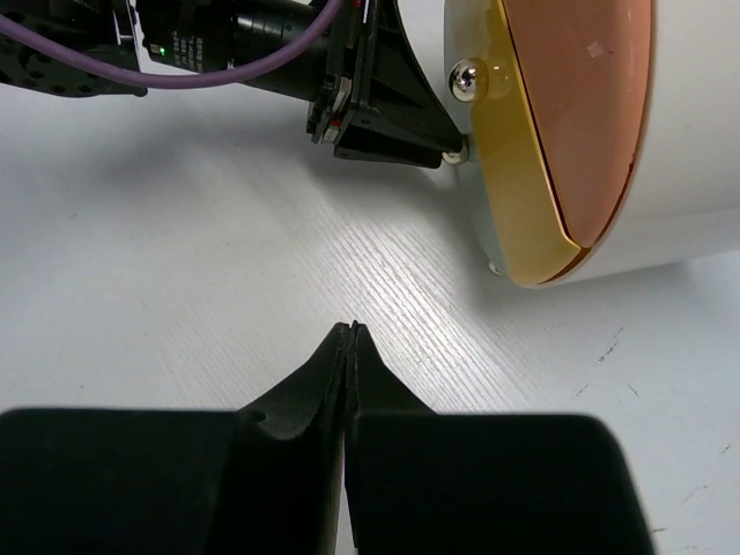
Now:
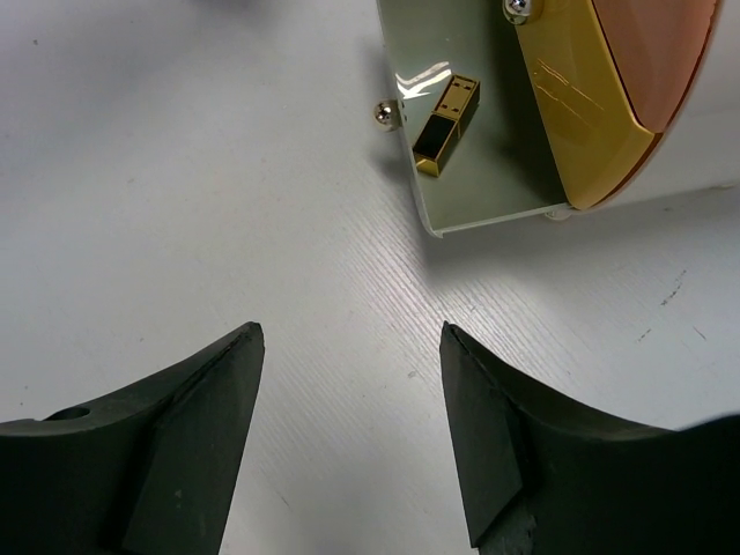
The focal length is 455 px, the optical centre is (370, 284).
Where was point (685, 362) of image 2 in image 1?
[618, 418]
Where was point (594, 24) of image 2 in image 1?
[531, 128]
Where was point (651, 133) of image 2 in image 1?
[578, 247]
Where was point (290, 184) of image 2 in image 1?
[238, 226]
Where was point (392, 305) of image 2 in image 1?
hidden
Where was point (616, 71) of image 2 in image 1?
[550, 180]
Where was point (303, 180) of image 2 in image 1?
[252, 223]
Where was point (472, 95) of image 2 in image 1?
moved
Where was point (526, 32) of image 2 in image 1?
[473, 105]
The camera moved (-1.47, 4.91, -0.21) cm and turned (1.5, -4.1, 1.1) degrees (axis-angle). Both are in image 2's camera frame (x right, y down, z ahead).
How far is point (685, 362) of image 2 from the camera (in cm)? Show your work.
Match in image 1: (618, 418)
Lens distortion: small
Without the rotation = (618, 418) rotated by (-1.5, 4.1, -1.1) degrees = (667, 432)
Shift in y = 432 − 362 = 70 px
Pixels from centre = 432 − 284 = 148 px
Depth = (focal length × move down − pixels from centre × move ahead) ÷ shift = (455 × 4.91 − 148 × (-0.21)) ÷ 70 = (2234.05 − (-31.08)) ÷ 70 = 2265.13 ÷ 70 = 32.4 cm
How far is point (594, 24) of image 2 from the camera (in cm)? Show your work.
Match in image 1: (531, 128)
Lens distortion: small
Without the rotation = (531, 128) rotated by (-1.5, 4.1, -1.1) degrees = (564, 134)
Shift in y = 134 − 24 = 110 px
Pixels from centre = 134 − 284 = -150 px
Depth = (focal length × move down − pixels from centre × move ahead) ÷ shift = (455 × 4.91 − (-150) × (-0.21)) ÷ 110 = (2234.05 − 31.5) ÷ 110 = 2202.55 ÷ 110 = 20.0 cm
